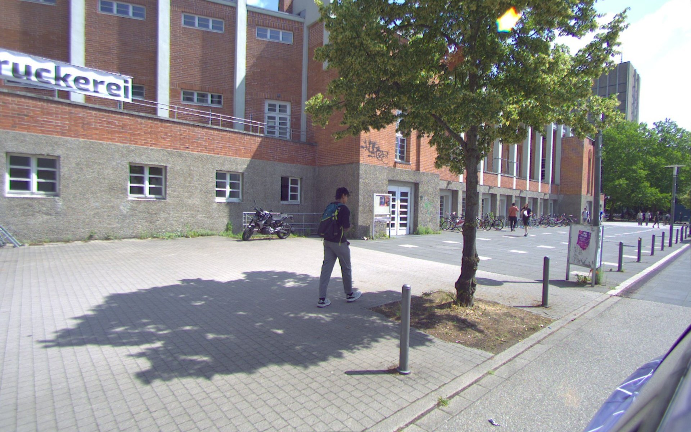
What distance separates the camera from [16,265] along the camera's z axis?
7160 mm

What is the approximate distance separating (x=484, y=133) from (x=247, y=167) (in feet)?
34.7

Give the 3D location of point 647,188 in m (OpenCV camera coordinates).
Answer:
(50.14, -3.65, 58.37)

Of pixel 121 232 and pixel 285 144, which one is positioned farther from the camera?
pixel 285 144

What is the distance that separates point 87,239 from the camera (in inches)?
433

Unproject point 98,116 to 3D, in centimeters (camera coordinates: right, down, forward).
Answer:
(-760, -287, 1121)

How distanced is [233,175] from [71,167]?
6.77 metres

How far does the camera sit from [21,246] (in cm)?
952

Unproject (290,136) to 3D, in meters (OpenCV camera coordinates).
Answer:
(-2.44, -3.51, 17.37)

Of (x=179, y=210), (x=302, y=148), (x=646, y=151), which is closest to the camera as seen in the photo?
(x=179, y=210)

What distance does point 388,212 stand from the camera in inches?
605

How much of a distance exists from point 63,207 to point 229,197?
6.56 metres

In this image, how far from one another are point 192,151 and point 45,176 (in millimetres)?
4341

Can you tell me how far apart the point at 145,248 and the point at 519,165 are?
1436 inches

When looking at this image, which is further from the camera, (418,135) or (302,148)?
(302,148)

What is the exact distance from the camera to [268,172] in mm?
15306

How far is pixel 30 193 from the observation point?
33.9 feet

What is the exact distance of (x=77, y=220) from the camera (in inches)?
430

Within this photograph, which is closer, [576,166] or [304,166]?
[304,166]

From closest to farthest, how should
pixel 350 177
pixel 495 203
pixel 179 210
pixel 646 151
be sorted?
pixel 179 210 < pixel 350 177 < pixel 495 203 < pixel 646 151

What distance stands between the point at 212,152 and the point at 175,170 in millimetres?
1542

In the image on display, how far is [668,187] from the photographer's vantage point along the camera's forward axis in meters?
60.7

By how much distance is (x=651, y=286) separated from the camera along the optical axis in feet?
25.4
